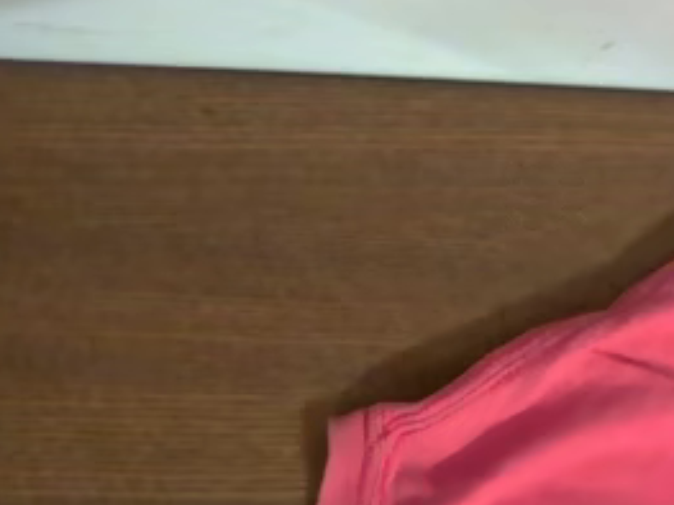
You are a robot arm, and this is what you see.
> How much distance separates the camera from the spot at [295, 70]?
30.4 cm
> Give me the depth of the spot at [467, 424].
28.5 cm
> What's the camera's distance to the spot at [498, 267]?
30.0 cm
> What is the depth value of the spot at [462, 60]?
29.5 cm
> Tell me the distance between the spot at [467, 424] and the spot at [295, 70].
14.0 cm
> What distance separates the spot at [321, 403] from the camera?
28.2 cm
> depth of the spot at [536, 360]
29.1 cm
